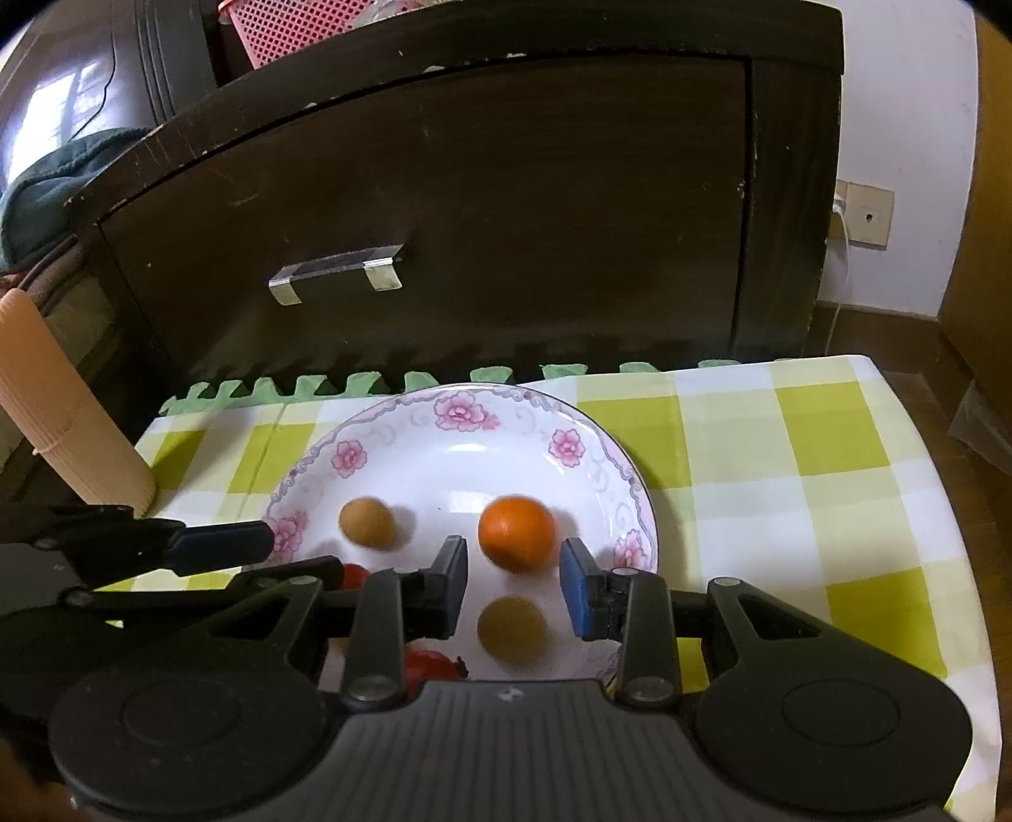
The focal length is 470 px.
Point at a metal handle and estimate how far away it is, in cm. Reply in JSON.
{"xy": [335, 266], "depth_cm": 24.3}
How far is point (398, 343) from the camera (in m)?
0.299
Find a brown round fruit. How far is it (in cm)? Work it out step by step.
Location: (367, 521)
Edges: (364, 547), (372, 497)
Apparent span = √((372 − 364)² + (547 − 497)²) = 51 px
True span ≈ 2.4 cm
Depth = focal length × true span / apparent span = 470 × 2.4 / 51 = 22.1 cm
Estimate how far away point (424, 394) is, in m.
0.243
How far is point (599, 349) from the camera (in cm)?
27.5
